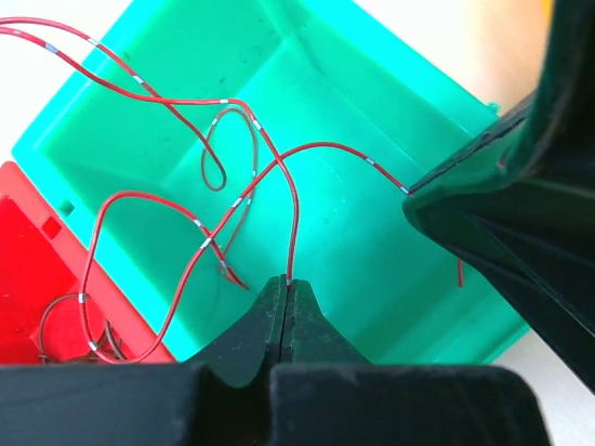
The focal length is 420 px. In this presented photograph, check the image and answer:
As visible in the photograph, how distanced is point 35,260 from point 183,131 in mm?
89

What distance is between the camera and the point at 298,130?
0.21 metres

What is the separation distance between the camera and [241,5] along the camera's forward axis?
167 mm

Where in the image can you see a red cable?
[295, 207]

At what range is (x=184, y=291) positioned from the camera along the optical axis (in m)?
0.15

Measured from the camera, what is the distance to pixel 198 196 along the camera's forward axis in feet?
0.71

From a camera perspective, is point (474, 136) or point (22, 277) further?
point (22, 277)

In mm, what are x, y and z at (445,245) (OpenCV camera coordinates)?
(42, 6, 119)

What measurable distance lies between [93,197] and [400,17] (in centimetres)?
15.9

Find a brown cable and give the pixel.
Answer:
(62,320)

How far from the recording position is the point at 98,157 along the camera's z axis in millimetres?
174

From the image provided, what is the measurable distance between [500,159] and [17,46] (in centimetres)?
27.2

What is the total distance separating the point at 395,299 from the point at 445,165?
0.285 ft

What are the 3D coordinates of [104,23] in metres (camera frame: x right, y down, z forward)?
(-0.114, -0.117, 0.255)

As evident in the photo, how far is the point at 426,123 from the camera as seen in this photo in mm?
134

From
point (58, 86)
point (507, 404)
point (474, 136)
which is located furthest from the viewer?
point (58, 86)

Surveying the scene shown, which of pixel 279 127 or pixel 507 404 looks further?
pixel 279 127

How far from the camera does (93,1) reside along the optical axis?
0.25 metres

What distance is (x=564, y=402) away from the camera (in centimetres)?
17.0
